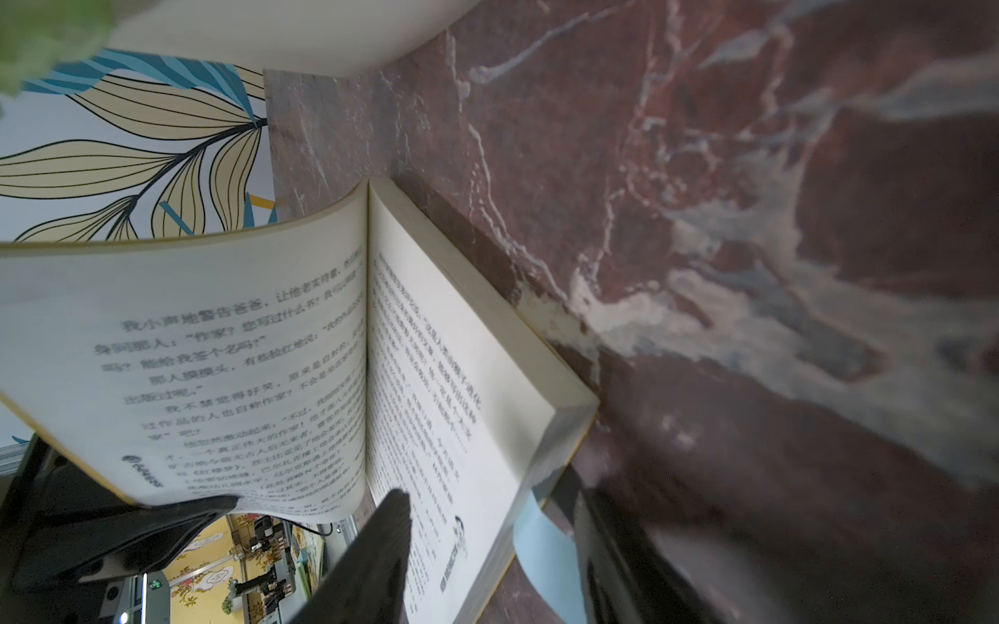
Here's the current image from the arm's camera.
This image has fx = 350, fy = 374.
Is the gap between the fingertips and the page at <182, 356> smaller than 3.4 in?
no
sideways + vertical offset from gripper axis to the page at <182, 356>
left by 106 mm / up by 20 mm
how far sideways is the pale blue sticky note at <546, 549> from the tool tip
right by 15 mm
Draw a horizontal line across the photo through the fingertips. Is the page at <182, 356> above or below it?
above
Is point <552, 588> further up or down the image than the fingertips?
down
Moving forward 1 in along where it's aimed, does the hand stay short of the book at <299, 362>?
yes
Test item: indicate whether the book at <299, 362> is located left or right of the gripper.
left
